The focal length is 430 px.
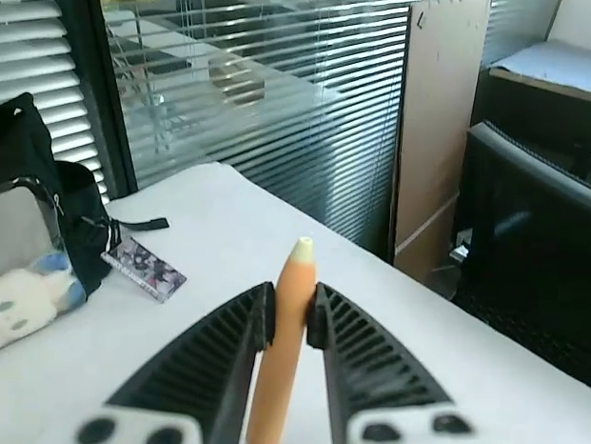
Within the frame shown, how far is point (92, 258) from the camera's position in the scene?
531mm

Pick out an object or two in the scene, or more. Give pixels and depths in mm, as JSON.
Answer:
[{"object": "pen", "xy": [284, 329], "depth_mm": 136}, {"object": "black bag", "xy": [51, 214], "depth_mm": 466}, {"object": "small card", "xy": [144, 266], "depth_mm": 557}]

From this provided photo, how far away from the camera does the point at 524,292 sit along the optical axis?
69.7cm

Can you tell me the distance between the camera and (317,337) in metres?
0.12

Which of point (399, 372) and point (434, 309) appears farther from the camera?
point (434, 309)

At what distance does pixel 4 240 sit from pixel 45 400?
16.4cm

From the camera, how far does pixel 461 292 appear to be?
82.3 centimetres

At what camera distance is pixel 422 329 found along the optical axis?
20.98 inches

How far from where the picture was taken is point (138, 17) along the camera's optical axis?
2.156 feet

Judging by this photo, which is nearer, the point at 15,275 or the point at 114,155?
the point at 15,275

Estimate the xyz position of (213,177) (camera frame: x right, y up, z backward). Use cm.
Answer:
(-14.9, 8.1, -78.7)

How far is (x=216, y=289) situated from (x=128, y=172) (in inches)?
11.64

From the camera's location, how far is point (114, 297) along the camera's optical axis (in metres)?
0.54

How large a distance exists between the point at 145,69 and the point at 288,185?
1.556 feet

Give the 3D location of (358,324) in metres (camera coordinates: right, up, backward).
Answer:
(0.016, -0.026, -0.109)

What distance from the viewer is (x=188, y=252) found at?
24.39 inches

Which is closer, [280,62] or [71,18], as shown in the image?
[71,18]

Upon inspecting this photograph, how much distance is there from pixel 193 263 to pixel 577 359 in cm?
61.3
